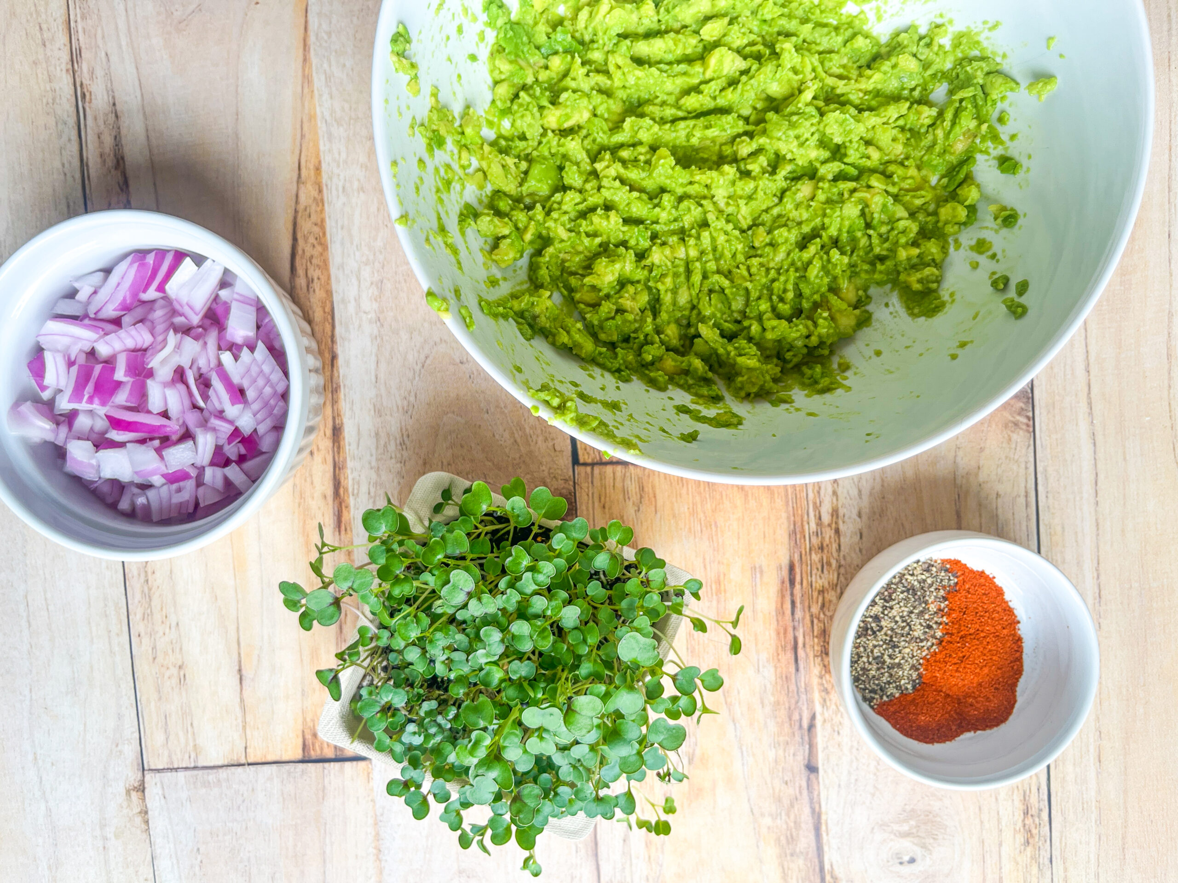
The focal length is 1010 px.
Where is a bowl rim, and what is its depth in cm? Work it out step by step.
Location: (930, 552)
Edge pixels: (840, 630), (1097, 686)
Apparent span = sqrt((1097 - 840)**2 + (686 - 630)**2) = 263 px
Real span ~ 7.2 cm
Depth = focal length * real span / apparent span = 1010 * 7.2 / 263 = 27.7 cm
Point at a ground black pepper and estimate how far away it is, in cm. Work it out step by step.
Location: (900, 631)
Edge pixels: (865, 701), (935, 559)
Apparent span = sqrt((935 - 865)**2 + (701 - 559)**2) = 158 px
Real span ~ 4.6 cm
Depth = focal length * real span / apparent span = 1010 * 4.6 / 158 = 29.4 cm
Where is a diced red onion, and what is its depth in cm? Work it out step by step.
Location: (154, 377)
Edge pixels: (112, 271), (213, 511)
Apparent span = sqrt((213 - 112)**2 + (511 - 271)**2) = 260 px
Real span ~ 7.2 cm
Depth = focal length * real span / apparent span = 1010 * 7.2 / 260 = 28.0 cm
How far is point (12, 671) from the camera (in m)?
0.302
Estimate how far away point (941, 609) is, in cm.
29.1
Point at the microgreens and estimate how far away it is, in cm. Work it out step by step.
Location: (514, 662)
Edge pixels: (320, 545), (684, 775)
Apparent span = sqrt((684 - 320)**2 + (775 - 545)**2) = 431 px
Real span ~ 10.0 cm
Depth = focal length * real span / apparent span = 1010 * 10.0 / 431 = 23.4 cm
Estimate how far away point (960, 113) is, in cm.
26.1
